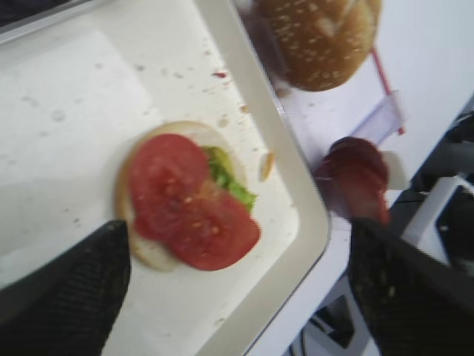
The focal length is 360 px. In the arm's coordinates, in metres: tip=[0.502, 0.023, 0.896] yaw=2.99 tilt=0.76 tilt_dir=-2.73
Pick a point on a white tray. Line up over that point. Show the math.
White tray: pixel (92, 81)
Going straight down, the gripper lands at: (129, 214)
Gap right in the picture ≈ -0.013 m
Gap up in the picture ≈ 0.071 m
Picture right, in the arm's axes = (cos(yaw), sin(yaw)) = (cos(2.99), sin(2.99)) = (-0.989, 0.151)
Picture up, in the arm's axes = (-sin(yaw), cos(yaw)) = (-0.151, -0.989)
Move = gap right × picture right + gap up × picture up = -0.013 × (-0.989, 0.151) + 0.071 × (-0.151, -0.989) = (0.002, -0.072) m
New position = tip + move = (0.502, 0.023) + (0.002, -0.072) = (0.504, -0.049) m
Distance to move = √(0.002² + (-0.072)²) = 0.072 m
Already lined up (within 0.02 m)? 0.072 ≥ 0.02, so no
